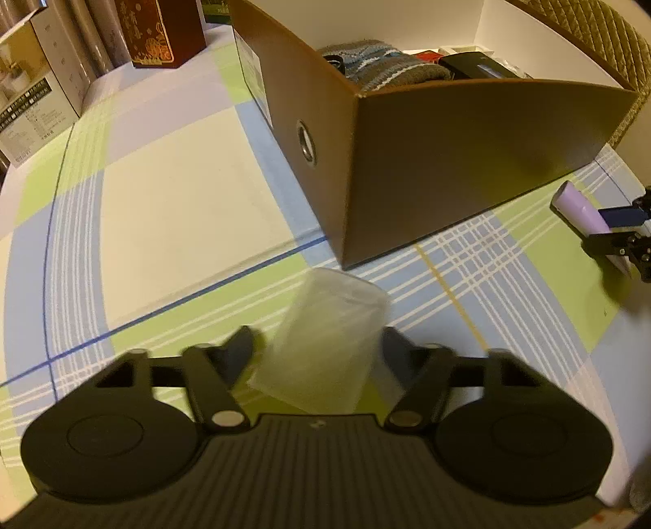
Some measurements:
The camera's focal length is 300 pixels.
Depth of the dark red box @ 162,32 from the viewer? 26.2 centimetres.
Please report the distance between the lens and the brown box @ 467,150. 11.9 centimetres.
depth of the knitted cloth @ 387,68 21.5 centimetres.
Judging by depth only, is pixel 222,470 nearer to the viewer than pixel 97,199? Yep.
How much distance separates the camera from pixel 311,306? 17.6 centimetres.
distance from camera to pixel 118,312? 17.4 centimetres.
